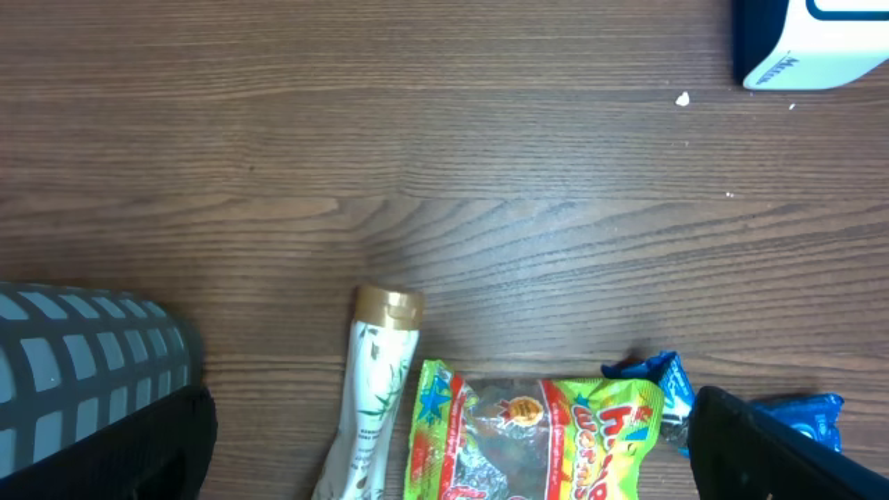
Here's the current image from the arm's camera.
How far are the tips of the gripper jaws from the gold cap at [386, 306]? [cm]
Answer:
about 21.1 cm
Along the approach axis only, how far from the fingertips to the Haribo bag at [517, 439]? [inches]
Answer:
about 5.8 in
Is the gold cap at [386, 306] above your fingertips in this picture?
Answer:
yes
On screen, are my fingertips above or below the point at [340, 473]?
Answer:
above
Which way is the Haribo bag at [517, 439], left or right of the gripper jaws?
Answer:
right
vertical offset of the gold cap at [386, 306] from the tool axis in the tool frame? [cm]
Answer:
down: 9.4 cm
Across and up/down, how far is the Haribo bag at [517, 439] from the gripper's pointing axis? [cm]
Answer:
right: 4.8 cm and down: 17.8 cm
